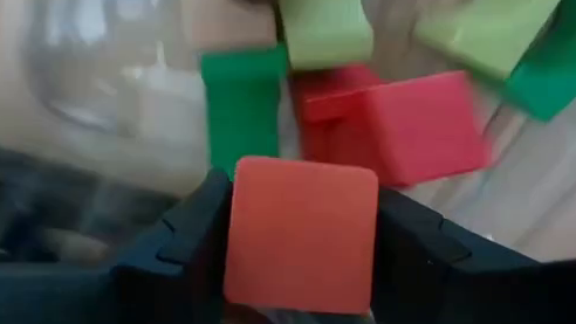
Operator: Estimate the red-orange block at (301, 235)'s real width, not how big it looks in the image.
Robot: 3.0 cm.
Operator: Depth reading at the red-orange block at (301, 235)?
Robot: 7.8 cm.
